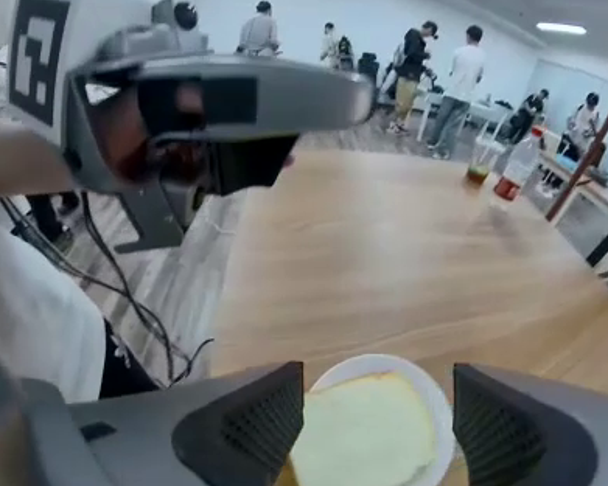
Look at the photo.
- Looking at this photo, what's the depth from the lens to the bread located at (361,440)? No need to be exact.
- 7 inches
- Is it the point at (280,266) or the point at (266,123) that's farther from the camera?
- The point at (280,266)
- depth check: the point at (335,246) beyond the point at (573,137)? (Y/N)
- N
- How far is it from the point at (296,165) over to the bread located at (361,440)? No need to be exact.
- 23 inches
